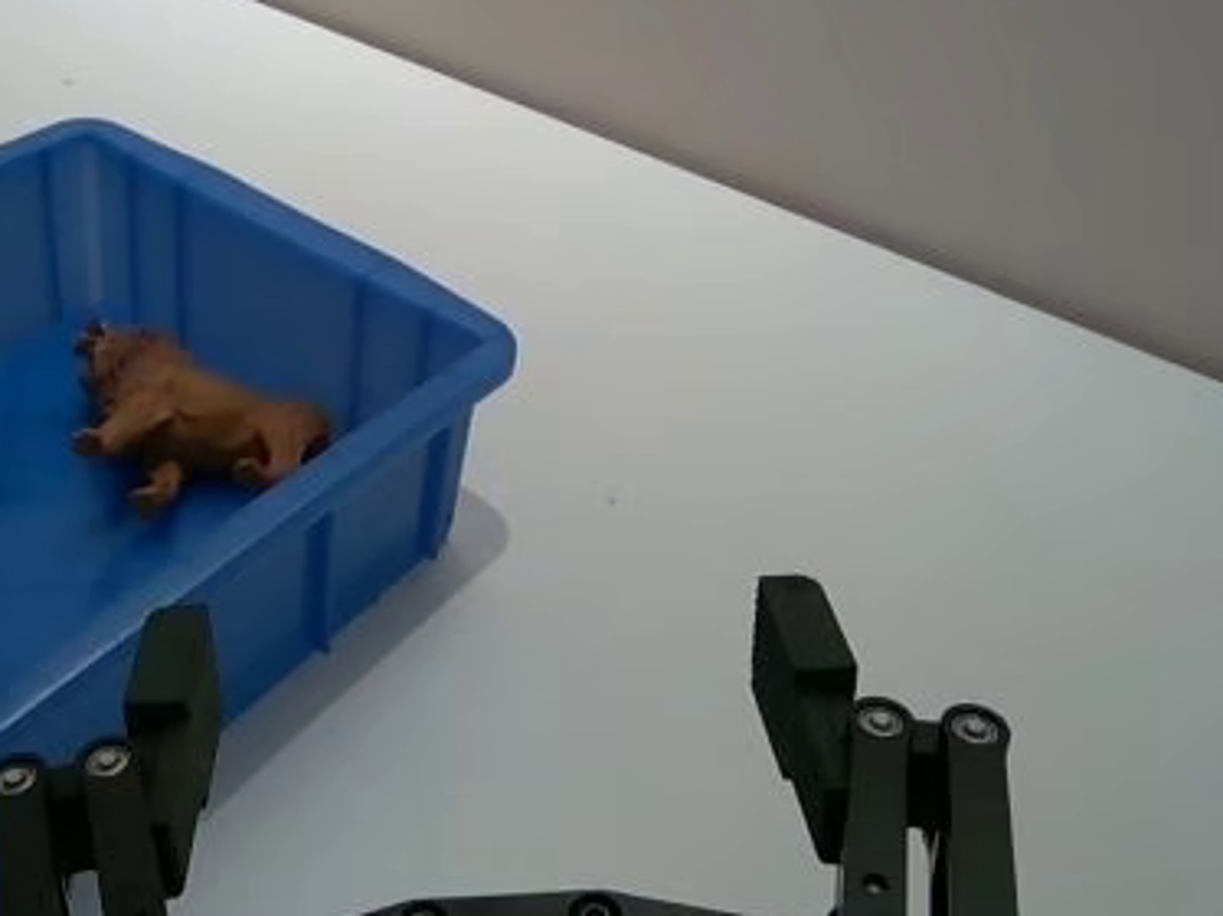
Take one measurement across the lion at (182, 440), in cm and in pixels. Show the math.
True span ≈ 4.6 cm
Edges: (151, 509), (215, 369)
Span in pixels = sqrt((215 - 151)^2 + (509 - 369)^2) = 154 px
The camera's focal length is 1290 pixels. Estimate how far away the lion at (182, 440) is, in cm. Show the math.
Distance = focal length * true span / span in pixels = 1290 * 4.6 / 154 = 38.5 cm
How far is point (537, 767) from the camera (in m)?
0.322
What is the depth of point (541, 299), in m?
0.492
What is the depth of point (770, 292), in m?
0.508
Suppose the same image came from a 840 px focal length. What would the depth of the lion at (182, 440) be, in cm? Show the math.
Distance = focal length * true span / span in pixels = 840 * 4.6 / 154 = 25.1 cm
